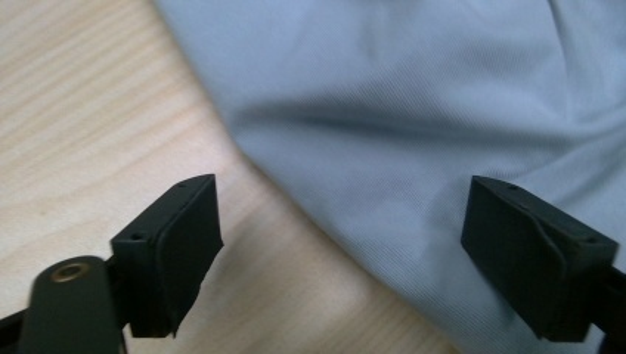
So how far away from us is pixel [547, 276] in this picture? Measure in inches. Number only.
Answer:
2.7
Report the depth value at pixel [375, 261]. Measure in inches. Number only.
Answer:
3.5
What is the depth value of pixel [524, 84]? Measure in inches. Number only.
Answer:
4.2
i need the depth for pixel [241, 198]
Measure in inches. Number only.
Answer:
4.4
